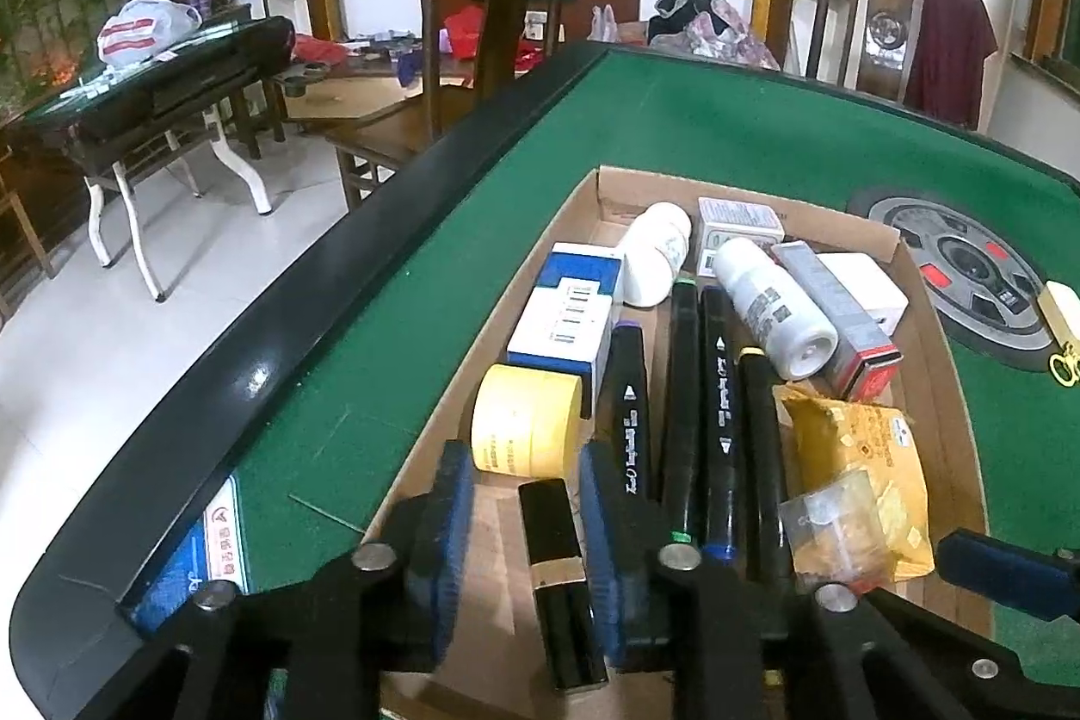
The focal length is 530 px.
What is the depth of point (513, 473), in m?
0.181
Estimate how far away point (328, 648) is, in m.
0.057
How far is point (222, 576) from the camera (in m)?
0.165
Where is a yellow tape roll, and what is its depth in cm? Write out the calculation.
Pixel: (525, 429)
Edge pixels: (518, 476), (532, 370)
Size in pixels = √((532 − 518)² + (476 − 370)²) = 107 px
Real size ≈ 3.7 cm
Distance = focal length × real size ÷ size in pixels = 530 × 3.7 ÷ 107 = 18.3 cm
